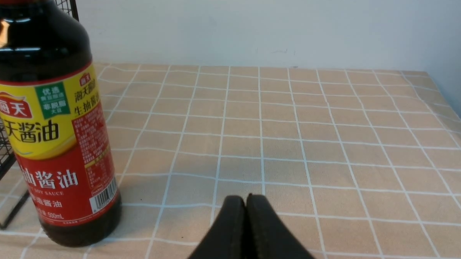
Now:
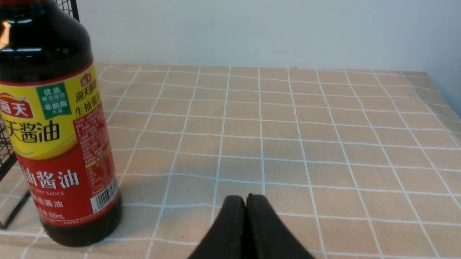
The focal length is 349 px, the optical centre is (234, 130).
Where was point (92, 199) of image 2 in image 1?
[91, 199]
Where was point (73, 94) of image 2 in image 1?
[72, 93]
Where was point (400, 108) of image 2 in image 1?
[400, 108]
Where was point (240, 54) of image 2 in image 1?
[240, 53]
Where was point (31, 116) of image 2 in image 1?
[29, 115]
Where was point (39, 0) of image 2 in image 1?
[38, 0]
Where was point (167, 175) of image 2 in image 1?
[166, 175]
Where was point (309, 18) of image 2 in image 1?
[309, 17]
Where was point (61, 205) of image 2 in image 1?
[60, 205]
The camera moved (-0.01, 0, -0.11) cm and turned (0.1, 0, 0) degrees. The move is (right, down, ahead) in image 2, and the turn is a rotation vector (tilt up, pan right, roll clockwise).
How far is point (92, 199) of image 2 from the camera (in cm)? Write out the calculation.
In image 1: (91, 199)
Lens distortion: small
Corrected for the turn = (91, 199) rotated by (-0.1, 0, 0) degrees = (91, 200)
Parallax in x = 91 - 92 = -1 px, too small to triangulate
Depth by eye ≈ 27.9 cm
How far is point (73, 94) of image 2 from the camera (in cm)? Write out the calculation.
In image 1: (72, 93)
Lens distortion: small
Corrected for the turn = (72, 93) rotated by (-0.1, 0, 0) degrees = (72, 94)
Parallax in x = 72 - 73 = -1 px, too small to triangulate
Depth by eye ≈ 23.3 cm
